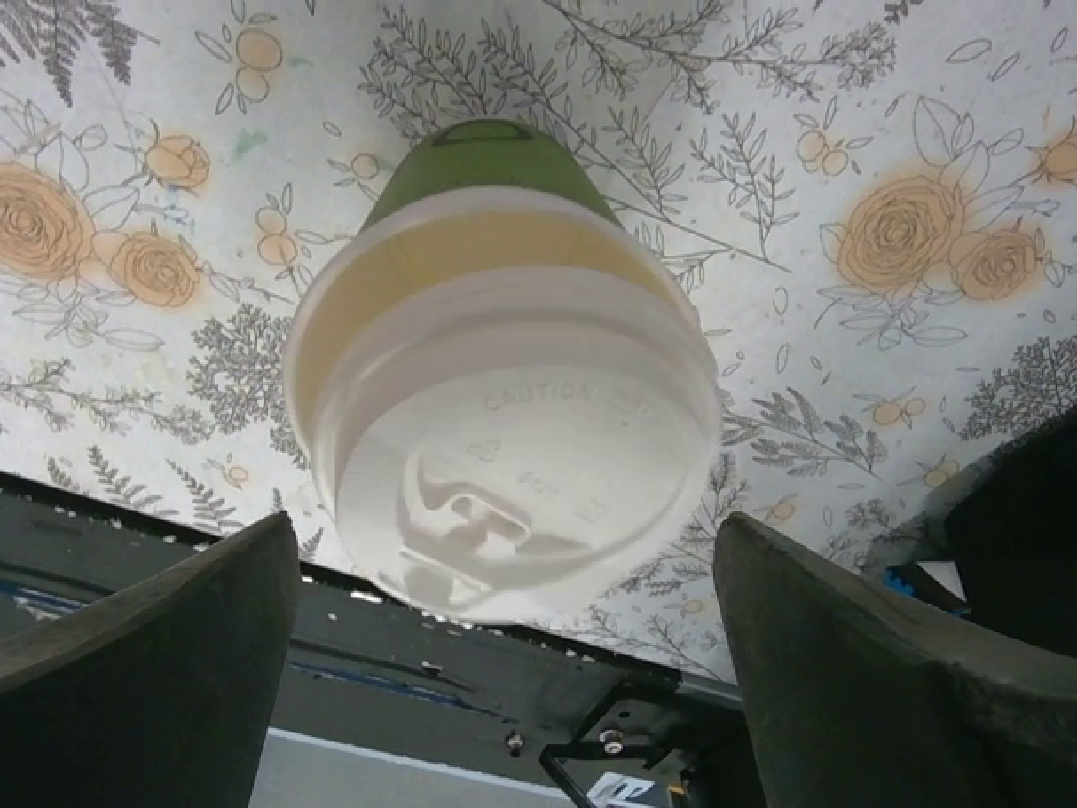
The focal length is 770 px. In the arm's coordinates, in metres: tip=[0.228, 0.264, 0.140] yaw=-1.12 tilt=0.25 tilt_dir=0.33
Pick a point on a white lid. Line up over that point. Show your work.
White lid: pixel (520, 416)
Spot straight below the gripper: (504, 515)
Error right in the picture ≈ 0.002 m
Error up in the picture ≈ 0.023 m
Picture right, in the arm's axes = (cos(yaw), sin(yaw)) = (cos(-1.12), sin(-1.12)) = (0.436, -0.900)
Picture up, in the arm's axes = (-sin(yaw), cos(yaw)) = (0.900, 0.436)
Move = error right · picture right + error up · picture up = 0.002 · (0.436, -0.900) + 0.023 · (0.900, 0.436) = (0.022, 0.008) m
Goal = tip + move = (0.228, 0.264) + (0.022, 0.008) = (0.250, 0.272) m
Distance to move = √(0.022² + 0.008²) = 0.023 m
Lined up to begin with (within 0.02 m)? 0.023 ≥ 0.02, so no
